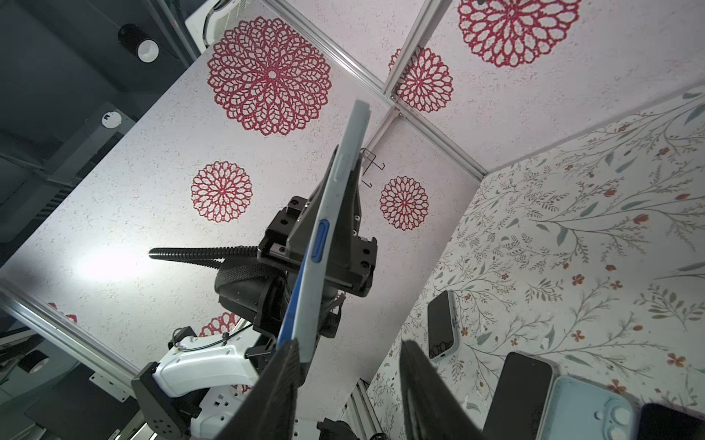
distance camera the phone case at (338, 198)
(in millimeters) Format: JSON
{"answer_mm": 135}
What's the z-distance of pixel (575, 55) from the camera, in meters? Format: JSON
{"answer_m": 0.467}
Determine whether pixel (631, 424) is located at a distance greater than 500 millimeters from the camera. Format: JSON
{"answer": false}
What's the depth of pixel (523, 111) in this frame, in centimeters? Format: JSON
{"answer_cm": 61.0}
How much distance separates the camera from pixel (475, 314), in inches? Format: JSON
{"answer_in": 19.0}
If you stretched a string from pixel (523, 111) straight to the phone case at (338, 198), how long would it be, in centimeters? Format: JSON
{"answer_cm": 68.4}
